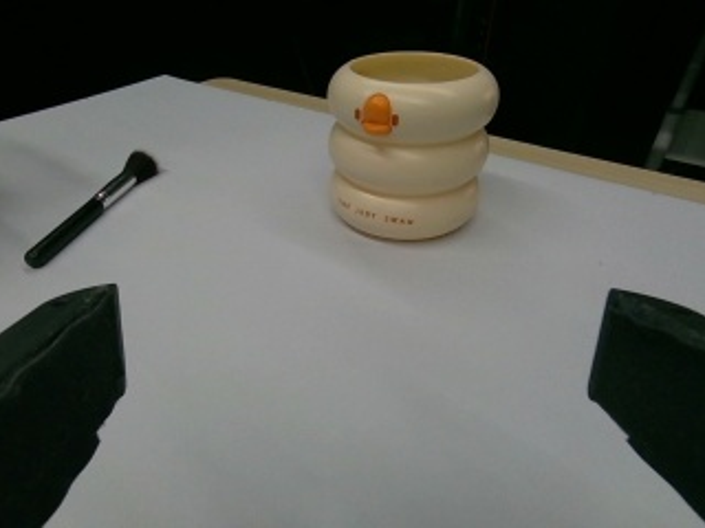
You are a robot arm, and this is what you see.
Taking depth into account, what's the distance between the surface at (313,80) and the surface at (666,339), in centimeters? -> 162.7 centimeters
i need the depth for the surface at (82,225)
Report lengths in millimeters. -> 320 millimeters
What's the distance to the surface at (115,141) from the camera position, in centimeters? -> 45.8 centimeters
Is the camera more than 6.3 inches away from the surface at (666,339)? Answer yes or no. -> no
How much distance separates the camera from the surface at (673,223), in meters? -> 0.337 meters
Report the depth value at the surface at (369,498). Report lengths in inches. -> 7.0 inches
